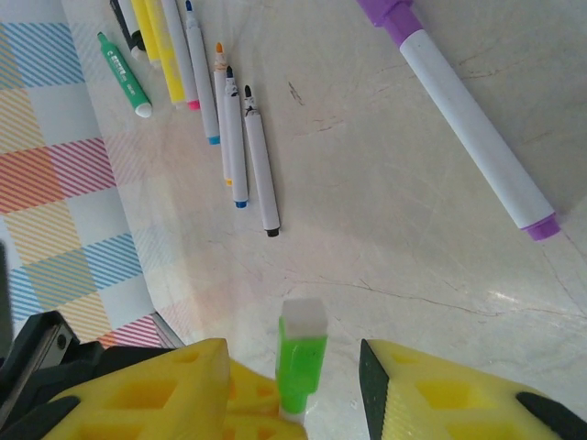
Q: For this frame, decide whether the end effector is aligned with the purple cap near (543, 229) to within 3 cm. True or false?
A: False.
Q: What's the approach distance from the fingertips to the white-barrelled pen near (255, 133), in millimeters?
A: 140 mm.
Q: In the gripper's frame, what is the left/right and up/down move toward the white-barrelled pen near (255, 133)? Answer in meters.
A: Left: 0.022 m, up: 0.026 m.
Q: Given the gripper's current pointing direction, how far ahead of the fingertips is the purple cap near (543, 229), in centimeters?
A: 2.1 cm.
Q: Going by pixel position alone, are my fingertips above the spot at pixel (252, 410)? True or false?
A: True.
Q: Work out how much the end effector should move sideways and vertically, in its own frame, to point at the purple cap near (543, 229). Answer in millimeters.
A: Right: 70 mm, up: 26 mm.
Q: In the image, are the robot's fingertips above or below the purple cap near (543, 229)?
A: Below.
